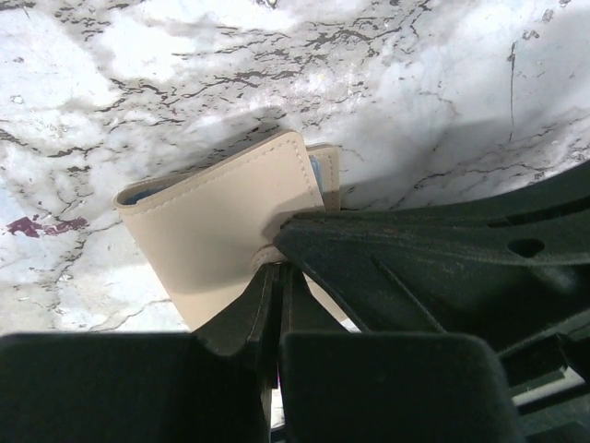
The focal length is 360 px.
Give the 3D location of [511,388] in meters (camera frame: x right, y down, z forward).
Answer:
(0.067, 0.051, 0.113)

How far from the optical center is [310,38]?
11.6cm

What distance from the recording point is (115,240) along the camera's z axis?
0.141 m

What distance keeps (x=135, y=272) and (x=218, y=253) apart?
0.043 meters

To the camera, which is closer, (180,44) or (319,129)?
(180,44)

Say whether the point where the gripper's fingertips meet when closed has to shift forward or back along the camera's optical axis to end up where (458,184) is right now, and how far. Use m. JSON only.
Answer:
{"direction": "forward", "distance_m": 0.022}

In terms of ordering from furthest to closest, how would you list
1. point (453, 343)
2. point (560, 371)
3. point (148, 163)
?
point (148, 163) → point (560, 371) → point (453, 343)

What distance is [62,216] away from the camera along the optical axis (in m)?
0.129

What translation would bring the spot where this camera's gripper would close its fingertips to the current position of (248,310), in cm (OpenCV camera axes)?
(-0.6, 0.3, -5.6)

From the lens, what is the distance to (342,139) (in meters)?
0.141

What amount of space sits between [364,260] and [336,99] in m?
0.059

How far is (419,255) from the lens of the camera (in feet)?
0.395

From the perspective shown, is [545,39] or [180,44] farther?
[545,39]

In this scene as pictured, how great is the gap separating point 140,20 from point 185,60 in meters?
0.015

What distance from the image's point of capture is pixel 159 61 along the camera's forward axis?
0.355ft

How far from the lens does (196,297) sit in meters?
0.151

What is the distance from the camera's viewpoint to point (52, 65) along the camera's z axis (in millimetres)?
102

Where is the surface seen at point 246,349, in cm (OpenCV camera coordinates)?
(-0.9, 2.2, 6.4)

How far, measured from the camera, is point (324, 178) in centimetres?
14.6

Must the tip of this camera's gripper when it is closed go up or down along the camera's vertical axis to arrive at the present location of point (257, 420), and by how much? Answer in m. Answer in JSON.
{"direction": "down", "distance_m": 0.018}

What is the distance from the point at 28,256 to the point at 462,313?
16.2 cm

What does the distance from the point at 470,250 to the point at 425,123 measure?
60 millimetres

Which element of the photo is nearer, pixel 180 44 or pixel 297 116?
pixel 180 44

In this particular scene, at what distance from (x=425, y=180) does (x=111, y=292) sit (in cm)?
14.8

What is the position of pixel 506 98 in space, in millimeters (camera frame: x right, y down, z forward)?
(87, -53, 149)

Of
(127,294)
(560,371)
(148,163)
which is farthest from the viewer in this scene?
(127,294)

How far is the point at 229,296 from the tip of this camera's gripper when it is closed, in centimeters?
2.7
